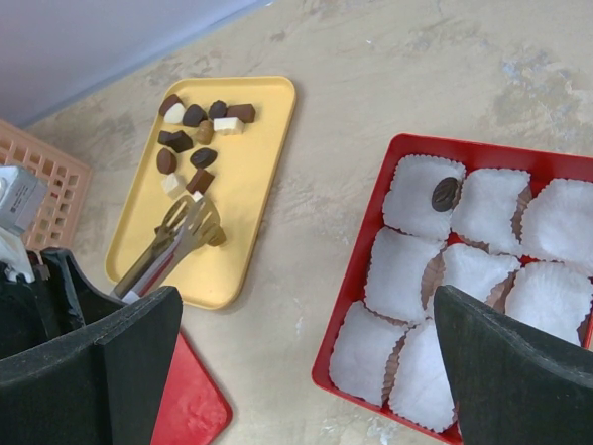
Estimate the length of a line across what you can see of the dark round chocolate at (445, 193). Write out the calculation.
Real size: about 3.5 cm
Opposite edges: (441, 211), (449, 176)
Size in the image = sqrt((449 - 441)^2 + (211 - 176)^2) = 36 px
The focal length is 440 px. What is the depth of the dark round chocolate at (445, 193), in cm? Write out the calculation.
Depth = focal length * real size / size in the image = 440 * 3.5 / 36 = 42.8 cm
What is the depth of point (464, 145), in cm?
40.2
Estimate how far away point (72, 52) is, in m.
0.698
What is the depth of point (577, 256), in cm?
36.7
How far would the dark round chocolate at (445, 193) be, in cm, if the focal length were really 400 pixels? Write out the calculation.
Depth = focal length * real size / size in the image = 400 * 3.5 / 36 = 38.9 cm
